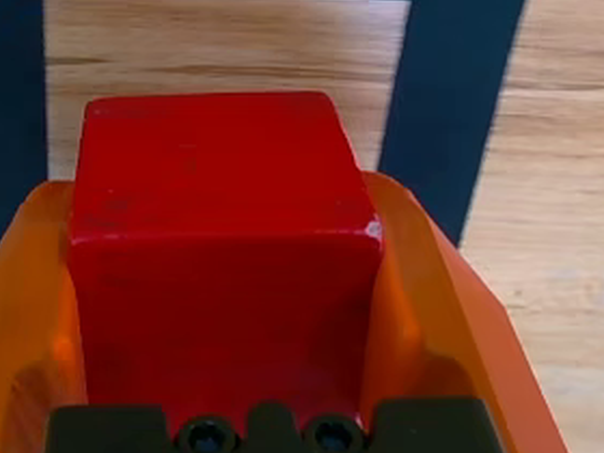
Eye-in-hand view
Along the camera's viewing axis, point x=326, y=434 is 8 centimeters out.
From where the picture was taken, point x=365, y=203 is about 12 centimeters away.
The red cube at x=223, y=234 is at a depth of 11 centimeters.
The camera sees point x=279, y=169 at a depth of 12 centimeters.
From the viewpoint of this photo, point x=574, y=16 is 15 centimeters away.
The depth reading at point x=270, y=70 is 15 centimeters.
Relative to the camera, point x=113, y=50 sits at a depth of 14 centimeters.
